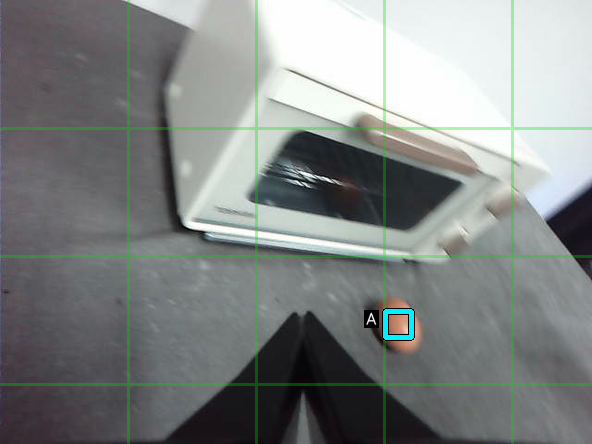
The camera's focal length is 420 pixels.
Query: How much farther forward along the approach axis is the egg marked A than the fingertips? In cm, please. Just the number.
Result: 27.5
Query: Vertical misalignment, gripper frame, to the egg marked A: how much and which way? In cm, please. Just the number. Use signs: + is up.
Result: -18.6
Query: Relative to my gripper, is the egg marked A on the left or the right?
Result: right
